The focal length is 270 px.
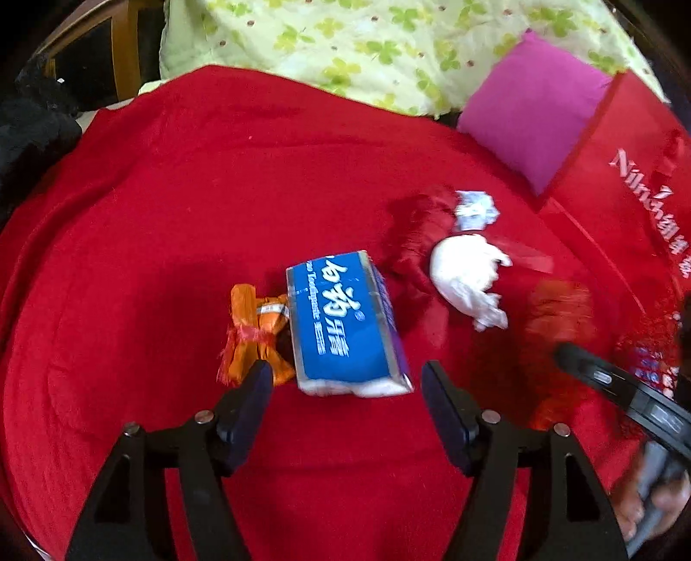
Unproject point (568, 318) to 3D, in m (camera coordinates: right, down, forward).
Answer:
(0.147, 0.015, 0.129)

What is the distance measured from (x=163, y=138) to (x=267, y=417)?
417 mm

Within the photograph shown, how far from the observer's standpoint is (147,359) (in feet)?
0.490

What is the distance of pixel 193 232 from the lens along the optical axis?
0.215 meters

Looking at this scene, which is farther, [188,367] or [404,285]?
[404,285]

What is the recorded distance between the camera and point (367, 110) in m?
0.443

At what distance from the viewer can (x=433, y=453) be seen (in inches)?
5.70

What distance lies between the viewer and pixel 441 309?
0.200m

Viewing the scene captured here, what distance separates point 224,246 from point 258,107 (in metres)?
0.307

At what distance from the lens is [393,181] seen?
296mm

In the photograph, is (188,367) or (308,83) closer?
(188,367)

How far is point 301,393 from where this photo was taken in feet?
0.524

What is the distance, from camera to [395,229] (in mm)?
248

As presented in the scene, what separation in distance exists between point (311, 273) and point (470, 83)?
0.770m

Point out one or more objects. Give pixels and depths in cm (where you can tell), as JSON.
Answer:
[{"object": "green clover quilt", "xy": [366, 43]}, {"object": "red shopping bag", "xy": [626, 181]}, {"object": "orange wrapper", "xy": [252, 331], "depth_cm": 16.2}, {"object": "pale blue wad", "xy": [474, 209], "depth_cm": 24.3}, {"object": "red mesh basket", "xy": [648, 357]}, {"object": "white paper wad", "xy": [468, 272], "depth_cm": 17.6}]

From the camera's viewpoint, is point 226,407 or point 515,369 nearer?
point 226,407

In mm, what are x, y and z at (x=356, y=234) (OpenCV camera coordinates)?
(11, -56, 238)

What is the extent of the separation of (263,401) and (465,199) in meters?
0.266
